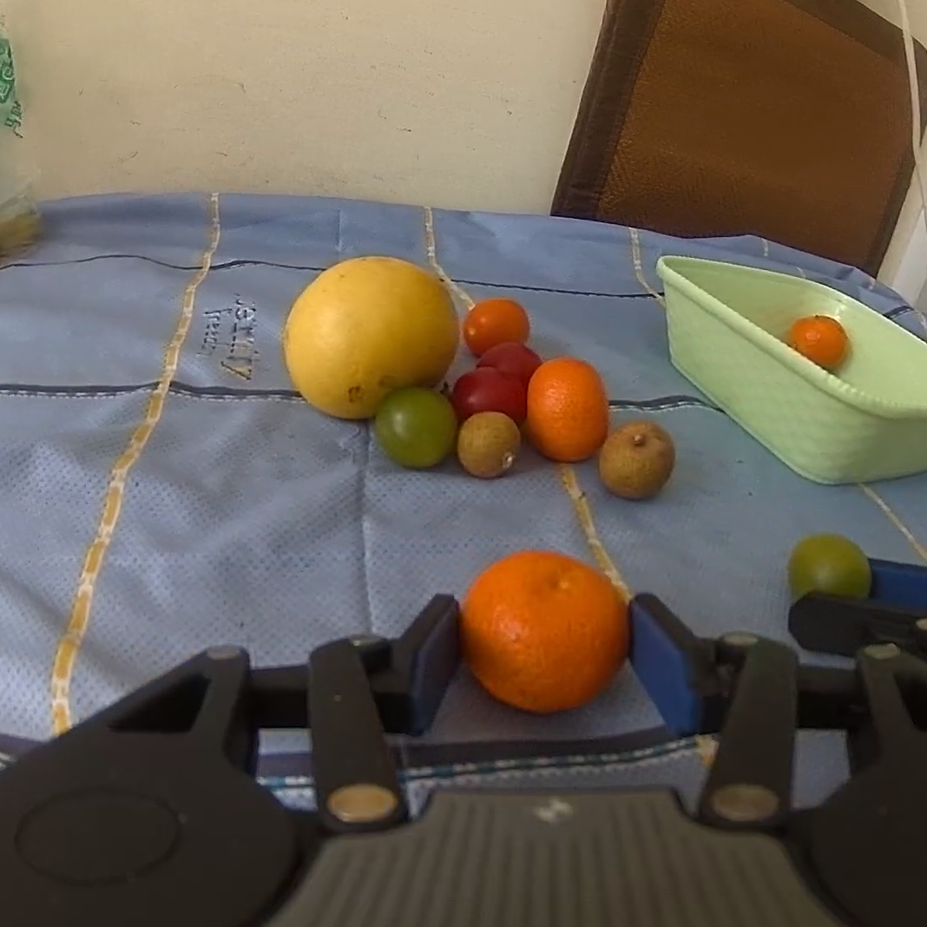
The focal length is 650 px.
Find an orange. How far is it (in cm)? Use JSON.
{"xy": [544, 632], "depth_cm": 13.4}
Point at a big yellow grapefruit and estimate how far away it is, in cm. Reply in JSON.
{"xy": [371, 337], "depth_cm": 20.8}
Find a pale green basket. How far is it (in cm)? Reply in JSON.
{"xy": [868, 419], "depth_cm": 24.8}
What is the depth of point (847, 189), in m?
0.557
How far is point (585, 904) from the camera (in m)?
0.046
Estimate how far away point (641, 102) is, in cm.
44.7
